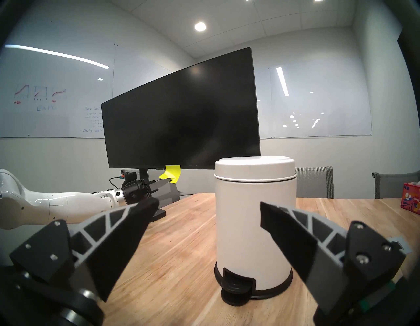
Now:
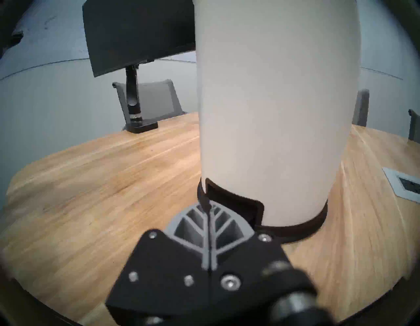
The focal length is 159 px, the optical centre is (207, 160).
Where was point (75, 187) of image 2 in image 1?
[124, 275]
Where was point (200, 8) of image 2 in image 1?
[221, 191]
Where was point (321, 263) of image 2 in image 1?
[289, 304]
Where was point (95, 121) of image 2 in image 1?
hidden
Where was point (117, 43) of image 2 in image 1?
[137, 151]
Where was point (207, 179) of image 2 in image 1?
[224, 268]
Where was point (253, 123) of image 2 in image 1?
[247, 244]
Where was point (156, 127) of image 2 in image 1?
[164, 215]
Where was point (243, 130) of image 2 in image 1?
[243, 246]
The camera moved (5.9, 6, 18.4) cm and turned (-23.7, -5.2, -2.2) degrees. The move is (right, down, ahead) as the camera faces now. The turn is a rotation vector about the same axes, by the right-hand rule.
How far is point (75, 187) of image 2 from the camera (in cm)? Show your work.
Same point in image 1: (124, 275)
Lens distortion: too large to triangulate
Depth by eye: about 25.1 cm
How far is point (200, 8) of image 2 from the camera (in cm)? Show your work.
Same point in image 1: (221, 191)
Lens distortion: too large to triangulate
Depth by eye: about 11.3 cm
